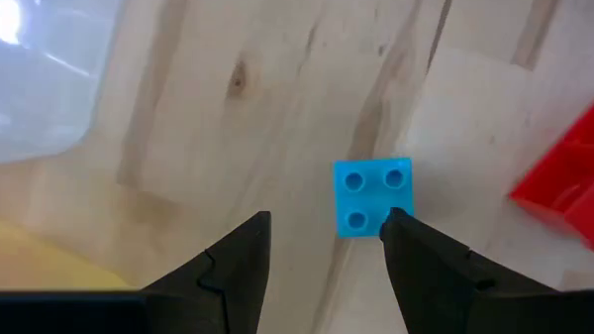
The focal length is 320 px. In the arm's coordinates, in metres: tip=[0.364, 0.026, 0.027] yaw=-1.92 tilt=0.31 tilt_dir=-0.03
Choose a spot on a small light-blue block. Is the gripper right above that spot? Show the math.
Small light-blue block: at (372, 181)
Spot straight below the gripper: (328, 200)
Offset right in the picture ≈ 0.018 m
Offset up in the picture ≈ 0.012 m
Picture right, in the arm's axes = (cos(yaw), sin(yaw)) = (cos(-1.92), sin(-1.92)) = (-0.342, -0.940)
Picture up, in the arm's axes = (-sin(yaw), cos(yaw)) = (0.940, -0.342)
Move = offset right * picture right + offset up * picture up = 0.018 * (-0.342, -0.940) + 0.012 * (0.940, -0.342) = (0.005, -0.021) m
Target = tip + move = (0.364, 0.026) + (0.005, -0.021) = (0.369, 0.005) m
Distance to move = sqrt(0.005^2 + (-0.021)^2) = 0.022 m
Lined up (within 0.02 m)? 0.022 >= 0.02, so no
